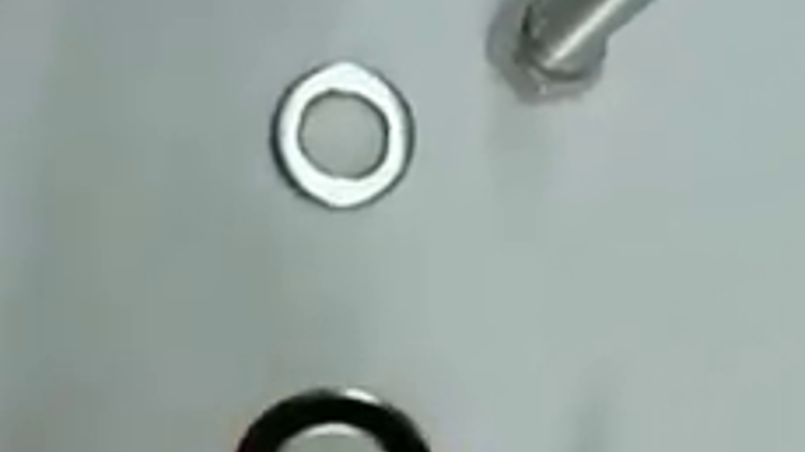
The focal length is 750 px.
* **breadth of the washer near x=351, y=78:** 3.4 centimeters
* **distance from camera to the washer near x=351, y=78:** 18.8 centimeters
